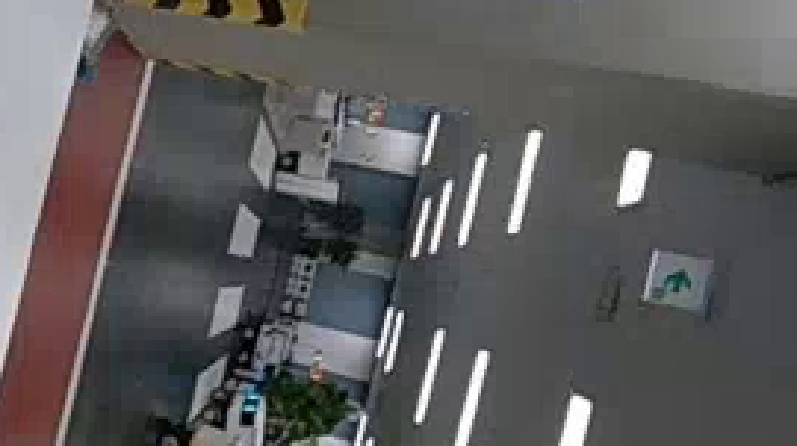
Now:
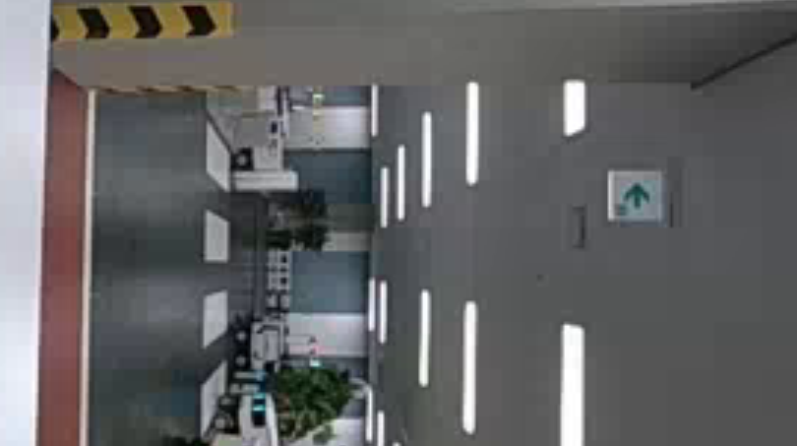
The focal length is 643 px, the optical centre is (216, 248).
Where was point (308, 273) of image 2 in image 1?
[329, 286]
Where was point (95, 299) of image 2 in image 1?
[110, 268]
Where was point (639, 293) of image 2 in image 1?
[658, 381]
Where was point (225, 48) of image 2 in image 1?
[293, 43]
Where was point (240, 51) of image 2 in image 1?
[307, 50]
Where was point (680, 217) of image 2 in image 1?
[720, 314]
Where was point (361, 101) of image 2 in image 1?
[419, 128]
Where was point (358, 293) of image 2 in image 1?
[374, 317]
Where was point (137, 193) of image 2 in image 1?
[174, 172]
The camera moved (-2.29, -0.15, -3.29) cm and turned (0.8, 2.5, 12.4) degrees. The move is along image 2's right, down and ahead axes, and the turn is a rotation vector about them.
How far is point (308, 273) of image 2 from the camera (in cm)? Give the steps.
Same point in image 1: (329, 286)
Lens distortion: small
Corrected for the turn = (329, 286) rotated by (-0.8, -2.5, -12.4) degrees = (307, 273)
Parallax in x = 307 - 308 = -1 px, too small to triangulate
Estimated depth ~ 1249.0 cm
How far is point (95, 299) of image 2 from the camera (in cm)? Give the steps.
Same point in image 1: (110, 268)
Lens distortion: small
Corrected for the turn = (110, 268) rotated by (-0.8, -2.5, -12.4) degrees = (89, 303)
Parallax in x = 89 - 95 = -6 px, too small to triangulate
Estimated depth ~ 336.9 cm
